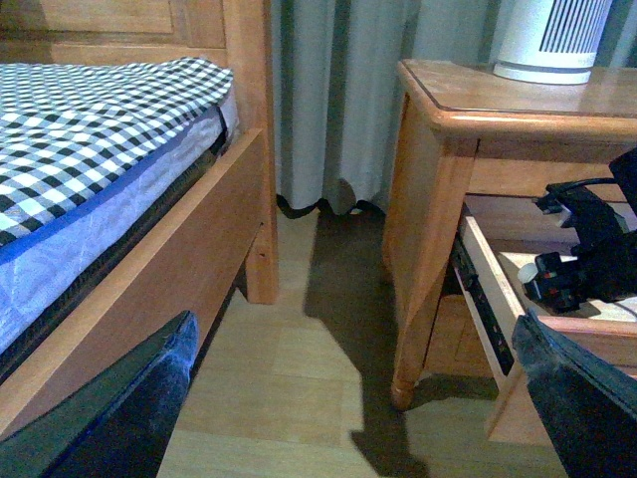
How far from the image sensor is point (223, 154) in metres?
0.539

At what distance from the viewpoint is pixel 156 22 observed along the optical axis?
60.8 cm

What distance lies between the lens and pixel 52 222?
24.5cm

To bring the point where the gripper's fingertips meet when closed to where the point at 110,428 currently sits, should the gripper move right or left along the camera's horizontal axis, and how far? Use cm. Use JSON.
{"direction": "left", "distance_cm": 4.4}

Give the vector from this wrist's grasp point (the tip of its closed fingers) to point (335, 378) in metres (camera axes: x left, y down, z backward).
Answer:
(-0.022, 0.213, -0.591)

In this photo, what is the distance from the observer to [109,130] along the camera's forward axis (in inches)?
12.63

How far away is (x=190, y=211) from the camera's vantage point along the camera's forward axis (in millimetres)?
396

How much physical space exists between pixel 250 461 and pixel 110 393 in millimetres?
574

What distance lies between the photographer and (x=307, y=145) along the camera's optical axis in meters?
1.027

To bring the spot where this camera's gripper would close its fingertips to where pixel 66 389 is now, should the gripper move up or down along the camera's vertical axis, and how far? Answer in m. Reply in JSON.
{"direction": "down", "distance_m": 0.065}

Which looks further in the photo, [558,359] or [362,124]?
[362,124]

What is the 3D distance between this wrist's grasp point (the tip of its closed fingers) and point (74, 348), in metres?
0.213

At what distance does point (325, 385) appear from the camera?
678mm

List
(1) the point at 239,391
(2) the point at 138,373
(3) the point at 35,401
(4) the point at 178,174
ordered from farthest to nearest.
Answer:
(1) the point at 239,391
(4) the point at 178,174
(3) the point at 35,401
(2) the point at 138,373

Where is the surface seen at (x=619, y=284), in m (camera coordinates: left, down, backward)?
(-0.228, 0.030, -0.298)

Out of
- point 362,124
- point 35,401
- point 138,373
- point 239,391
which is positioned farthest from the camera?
point 362,124

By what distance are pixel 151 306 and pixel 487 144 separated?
0.352m

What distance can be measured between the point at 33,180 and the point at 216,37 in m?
0.447

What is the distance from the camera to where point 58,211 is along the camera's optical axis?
248mm

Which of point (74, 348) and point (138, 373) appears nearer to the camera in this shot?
point (138, 373)

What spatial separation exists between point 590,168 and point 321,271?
2.103 ft

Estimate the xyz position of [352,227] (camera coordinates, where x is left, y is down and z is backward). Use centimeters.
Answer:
(-10.0, -5.0, -115.3)

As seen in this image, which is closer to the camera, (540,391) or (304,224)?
(540,391)

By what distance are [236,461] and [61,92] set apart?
52.3 cm

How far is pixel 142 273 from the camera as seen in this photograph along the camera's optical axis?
1.019 ft

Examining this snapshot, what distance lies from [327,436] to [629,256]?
1.555 feet

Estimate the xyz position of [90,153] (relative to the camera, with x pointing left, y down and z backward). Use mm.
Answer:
(168, -67, -290)
